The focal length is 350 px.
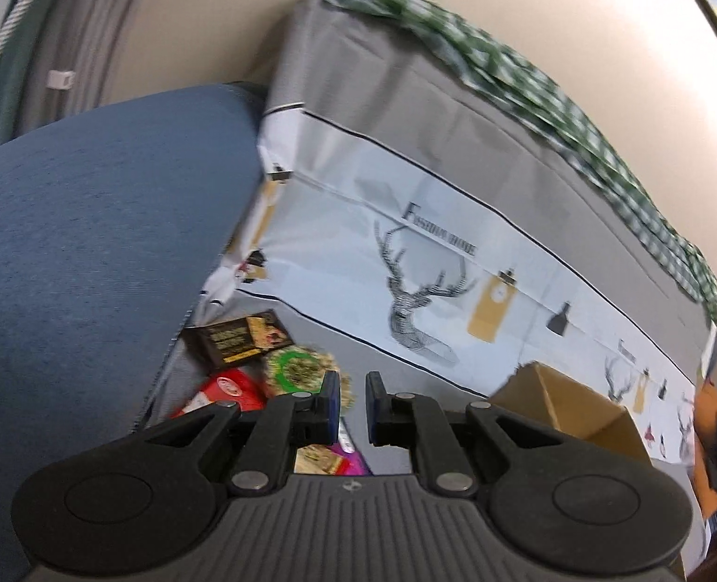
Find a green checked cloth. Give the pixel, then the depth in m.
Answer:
(528,87), 0.454 m

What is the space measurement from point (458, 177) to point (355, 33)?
0.272 metres

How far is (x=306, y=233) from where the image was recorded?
493 mm

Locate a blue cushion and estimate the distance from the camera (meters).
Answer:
(93, 246), 0.129 meters

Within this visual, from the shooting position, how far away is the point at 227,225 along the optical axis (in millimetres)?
302

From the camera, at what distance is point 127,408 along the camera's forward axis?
14.3cm

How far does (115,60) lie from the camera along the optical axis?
496 mm

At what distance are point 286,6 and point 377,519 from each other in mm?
751

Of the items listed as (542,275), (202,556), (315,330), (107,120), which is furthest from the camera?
(542,275)

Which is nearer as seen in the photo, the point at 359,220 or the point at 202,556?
the point at 202,556

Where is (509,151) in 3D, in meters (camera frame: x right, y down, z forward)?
(0.247, -0.229, 0.497)

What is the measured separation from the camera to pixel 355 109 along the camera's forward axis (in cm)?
44.8

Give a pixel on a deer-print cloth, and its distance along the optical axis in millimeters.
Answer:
(434, 283), 547 millimeters

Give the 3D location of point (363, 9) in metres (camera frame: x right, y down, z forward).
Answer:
(0.008, -0.389, 0.360)

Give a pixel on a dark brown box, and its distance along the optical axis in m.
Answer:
(238, 341), 0.304 m

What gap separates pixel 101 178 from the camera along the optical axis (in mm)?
150

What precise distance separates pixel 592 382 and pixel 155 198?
2.766ft

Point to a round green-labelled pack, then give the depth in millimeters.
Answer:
(299, 369), 302 millimeters

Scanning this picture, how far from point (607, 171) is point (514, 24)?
361 millimetres

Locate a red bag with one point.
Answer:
[229, 393]

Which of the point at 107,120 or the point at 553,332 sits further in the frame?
the point at 553,332

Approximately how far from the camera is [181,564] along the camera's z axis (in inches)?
1.36

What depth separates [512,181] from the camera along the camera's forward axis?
20.33 inches
